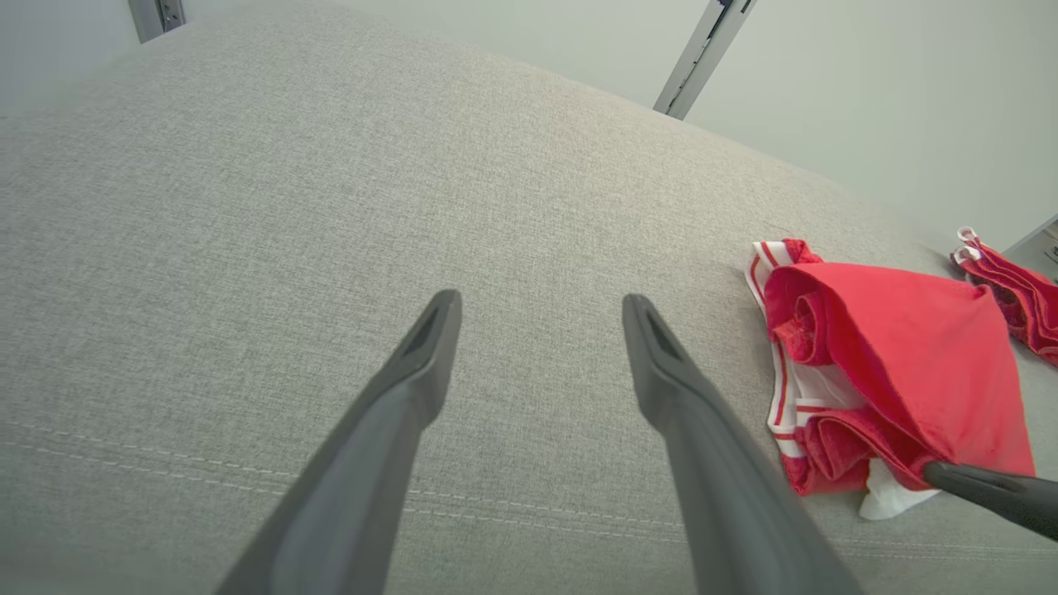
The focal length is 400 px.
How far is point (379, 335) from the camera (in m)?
0.20
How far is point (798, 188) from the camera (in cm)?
46.1
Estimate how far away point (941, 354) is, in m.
0.23
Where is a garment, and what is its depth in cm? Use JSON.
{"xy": [898, 395], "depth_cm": 18.3}
